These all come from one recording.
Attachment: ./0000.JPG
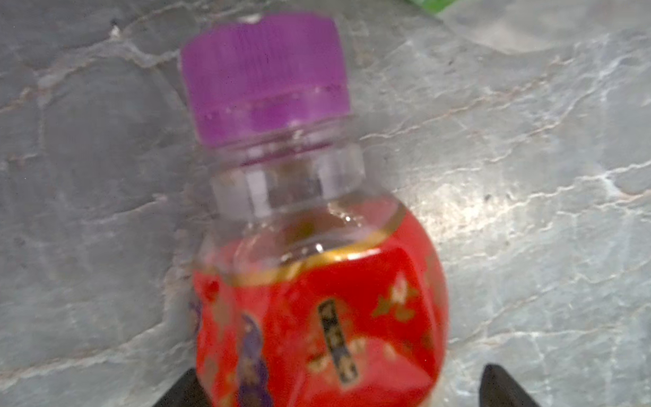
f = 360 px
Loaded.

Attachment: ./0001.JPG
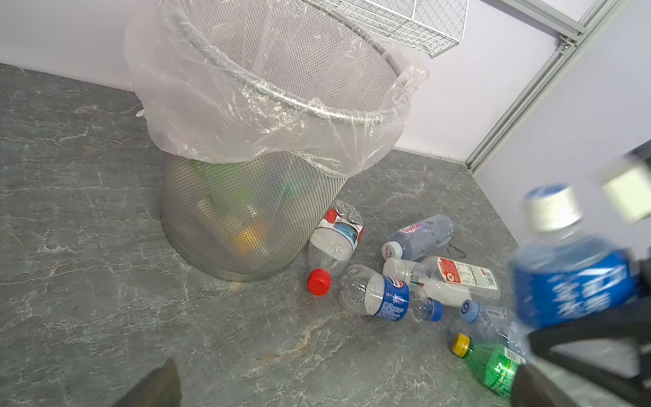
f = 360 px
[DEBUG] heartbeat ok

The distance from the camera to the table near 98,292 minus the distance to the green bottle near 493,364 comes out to -11.3 cm.
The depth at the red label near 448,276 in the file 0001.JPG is 57.7 cm.
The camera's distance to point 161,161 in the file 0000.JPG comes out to 10.1 cm.
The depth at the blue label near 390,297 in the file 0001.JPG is 50.3 cm.
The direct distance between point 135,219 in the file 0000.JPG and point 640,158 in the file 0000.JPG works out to 15.7 cm.
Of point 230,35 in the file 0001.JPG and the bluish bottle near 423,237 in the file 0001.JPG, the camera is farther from the bluish bottle near 423,237 in the file 0001.JPG.
